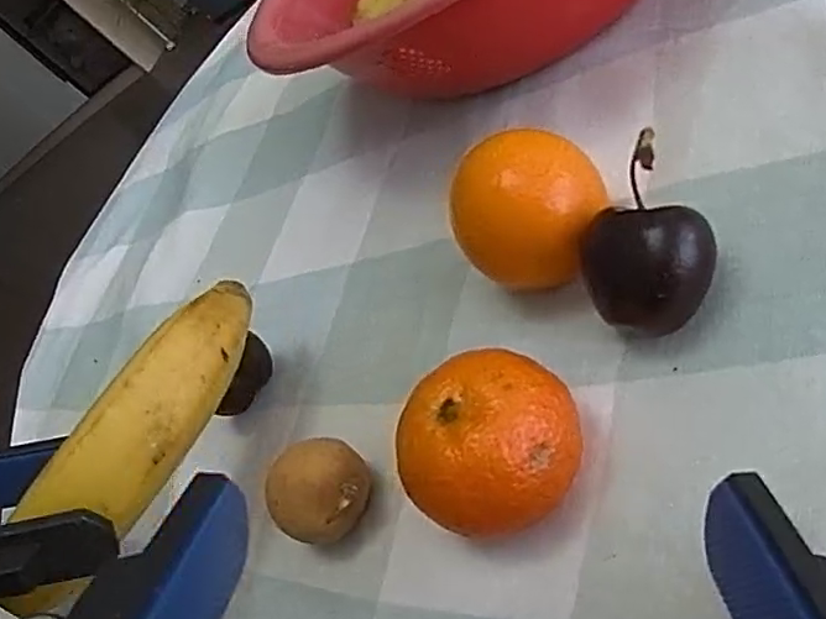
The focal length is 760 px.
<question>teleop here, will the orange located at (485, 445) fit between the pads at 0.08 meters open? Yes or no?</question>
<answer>yes</answer>
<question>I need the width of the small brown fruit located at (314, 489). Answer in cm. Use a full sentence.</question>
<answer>The real-world width of the small brown fruit located at (314, 489) is close to 2.5 centimeters.</answer>
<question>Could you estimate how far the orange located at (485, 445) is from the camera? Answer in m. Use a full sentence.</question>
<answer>The orange located at (485, 445) appears at a camera distance of 0.140 meters.</answer>
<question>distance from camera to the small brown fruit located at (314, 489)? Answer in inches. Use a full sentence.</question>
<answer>The estimated depth of the small brown fruit located at (314, 489) from the camera is 6.9 inches.</answer>
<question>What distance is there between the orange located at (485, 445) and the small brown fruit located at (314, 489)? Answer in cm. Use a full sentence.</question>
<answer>The vector from the orange located at (485, 445) to the small brown fruit located at (314, 489) has a length of 5.6 centimeters.</answer>
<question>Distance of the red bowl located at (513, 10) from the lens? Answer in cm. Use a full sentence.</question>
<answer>The depth of the red bowl located at (513, 10) is 20.6 centimeters.</answer>
